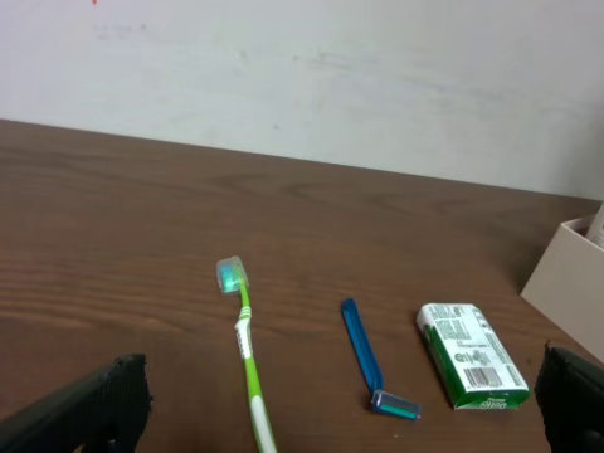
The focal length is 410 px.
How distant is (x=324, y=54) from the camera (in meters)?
0.53

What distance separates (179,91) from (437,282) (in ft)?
1.34

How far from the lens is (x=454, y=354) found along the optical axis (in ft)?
0.96

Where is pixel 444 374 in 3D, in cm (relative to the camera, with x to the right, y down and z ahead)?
(10.6, 11.0, 29.4)

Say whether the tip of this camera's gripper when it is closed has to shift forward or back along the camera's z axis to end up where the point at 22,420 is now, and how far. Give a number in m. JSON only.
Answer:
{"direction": "back", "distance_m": 0.026}

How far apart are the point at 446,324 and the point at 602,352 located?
0.15m

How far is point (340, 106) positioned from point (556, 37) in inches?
12.20

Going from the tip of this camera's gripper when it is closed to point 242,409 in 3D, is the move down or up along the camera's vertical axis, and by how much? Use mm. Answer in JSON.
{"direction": "down", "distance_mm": 83}

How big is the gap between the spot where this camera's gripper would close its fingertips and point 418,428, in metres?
0.21

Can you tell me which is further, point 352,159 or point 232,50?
point 352,159

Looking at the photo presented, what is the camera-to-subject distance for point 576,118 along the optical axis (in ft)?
1.96

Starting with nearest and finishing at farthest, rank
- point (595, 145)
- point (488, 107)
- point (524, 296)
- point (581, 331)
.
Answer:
point (581, 331), point (524, 296), point (488, 107), point (595, 145)

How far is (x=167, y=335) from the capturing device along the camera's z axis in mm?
306

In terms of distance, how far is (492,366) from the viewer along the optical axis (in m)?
0.29

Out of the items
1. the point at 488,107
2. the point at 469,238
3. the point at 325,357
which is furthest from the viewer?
the point at 488,107

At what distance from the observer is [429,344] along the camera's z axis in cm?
32.2

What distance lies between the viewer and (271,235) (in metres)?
0.43

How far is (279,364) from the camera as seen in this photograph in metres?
0.30

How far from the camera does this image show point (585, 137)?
2.020 ft

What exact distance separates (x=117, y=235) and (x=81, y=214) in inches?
2.04

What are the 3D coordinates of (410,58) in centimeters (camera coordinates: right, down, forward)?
(14.7, -22.6, 53.9)

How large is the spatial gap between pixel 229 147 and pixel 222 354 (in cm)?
36.9

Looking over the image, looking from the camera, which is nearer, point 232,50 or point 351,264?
point 351,264

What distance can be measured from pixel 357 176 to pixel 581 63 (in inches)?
14.13

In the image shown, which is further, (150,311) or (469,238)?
(469,238)

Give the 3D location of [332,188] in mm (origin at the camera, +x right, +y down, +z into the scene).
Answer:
(43, -52, 554)

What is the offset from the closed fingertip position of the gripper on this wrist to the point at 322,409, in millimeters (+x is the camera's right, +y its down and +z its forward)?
(7, 88, 177)
